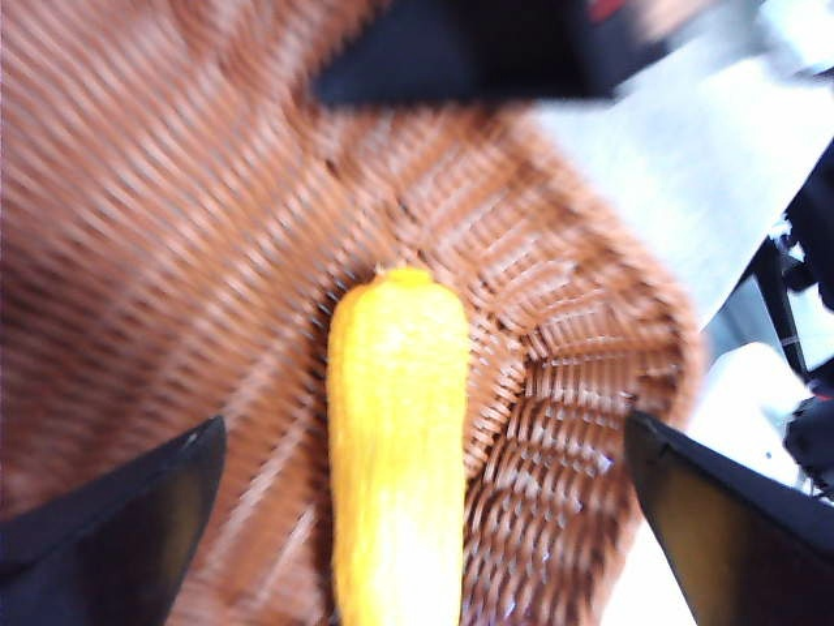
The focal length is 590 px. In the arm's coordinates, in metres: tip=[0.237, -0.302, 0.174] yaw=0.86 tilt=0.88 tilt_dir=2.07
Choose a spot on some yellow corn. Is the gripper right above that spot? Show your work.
Yellow corn: at (398, 444)
Going straight down, the gripper lands at: (339, 487)
Error right in the image ~ 0.014 m
Error up in the image ~ 0.012 m
Image right, in the arm's axes = (cos(yaw), sin(yaw)) = (cos(0.86), sin(0.86)) = (0.652, 0.758)
Image up, in the arm's axes = (-sin(yaw), cos(yaw)) = (-0.758, 0.652)
Move = error right * image right + error up * image up = 0.014 * (0.652, 0.758) + 0.012 * (-0.758, 0.652) = (0.000, 0.018) m
New position = tip + move = (0.237, -0.302) + (0.000, 0.018) = (0.237, -0.284) m
Distance to move = sqrt(0.000**2 + 0.018**2) = 0.018 m
Lined up (within 0.02 m)? 0.018 < 0.02, so yes
